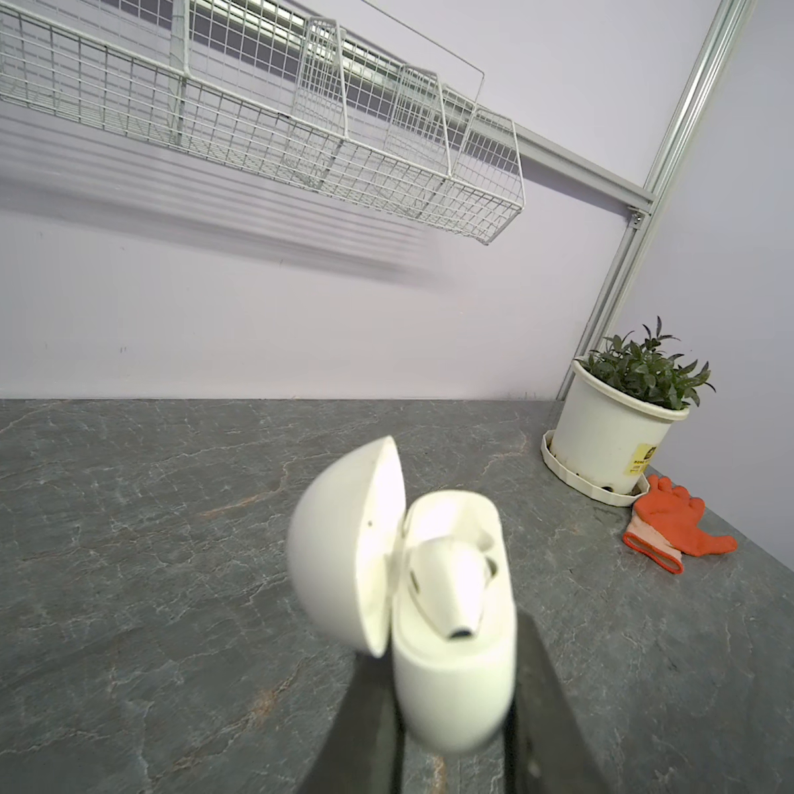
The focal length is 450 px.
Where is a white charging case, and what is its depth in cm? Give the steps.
Pixel: (353, 538)
Edge pixels: (324, 471), (513, 691)
Size in pixels = √((513 - 324)² + (691 - 471)²) = 290 px
Actual size ≈ 4.7 cm
Depth = focal length × actual size / size in pixels = 450 × 4.7 / 290 = 7.3 cm
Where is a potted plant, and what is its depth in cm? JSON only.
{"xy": [636, 392], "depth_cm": 58.7}
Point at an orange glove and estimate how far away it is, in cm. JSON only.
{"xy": [667, 508], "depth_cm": 61.7}
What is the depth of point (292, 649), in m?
0.31
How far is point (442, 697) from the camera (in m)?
0.07
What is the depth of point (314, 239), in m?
0.57
